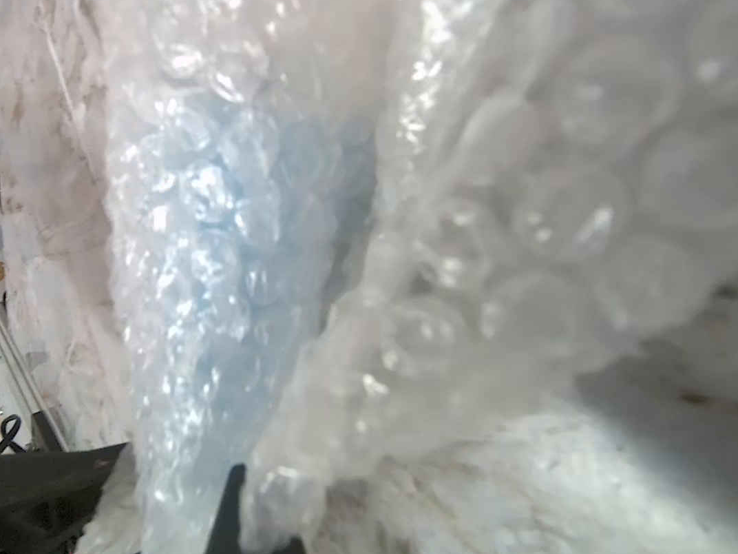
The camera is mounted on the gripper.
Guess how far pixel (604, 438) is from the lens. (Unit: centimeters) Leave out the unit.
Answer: 11.5
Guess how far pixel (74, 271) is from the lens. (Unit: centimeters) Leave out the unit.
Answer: 30.7
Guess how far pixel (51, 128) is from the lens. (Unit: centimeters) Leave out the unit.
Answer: 29.9
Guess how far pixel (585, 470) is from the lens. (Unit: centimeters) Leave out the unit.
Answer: 11.8
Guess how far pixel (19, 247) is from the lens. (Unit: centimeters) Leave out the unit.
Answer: 40.5
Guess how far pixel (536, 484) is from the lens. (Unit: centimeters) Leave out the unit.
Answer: 12.6
